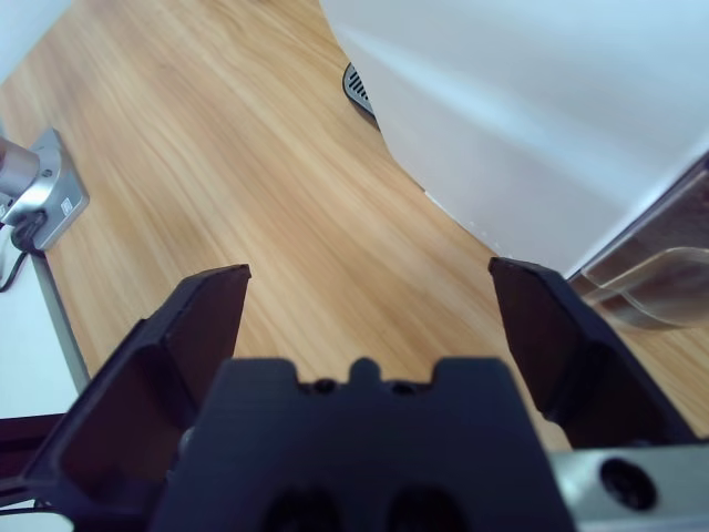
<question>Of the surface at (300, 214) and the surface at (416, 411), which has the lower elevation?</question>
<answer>surface at (300, 214)</answer>
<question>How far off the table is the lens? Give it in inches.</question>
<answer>10.2</answer>
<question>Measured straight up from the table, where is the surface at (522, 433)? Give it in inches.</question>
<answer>8.1</answer>
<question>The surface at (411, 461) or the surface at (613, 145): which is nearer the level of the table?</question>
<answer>surface at (613, 145)</answer>
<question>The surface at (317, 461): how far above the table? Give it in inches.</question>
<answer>8.5</answer>
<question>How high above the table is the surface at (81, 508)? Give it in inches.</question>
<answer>8.6</answer>
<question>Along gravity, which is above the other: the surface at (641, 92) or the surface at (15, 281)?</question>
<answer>surface at (641, 92)</answer>
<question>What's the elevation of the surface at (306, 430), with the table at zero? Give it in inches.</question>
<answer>8.4</answer>
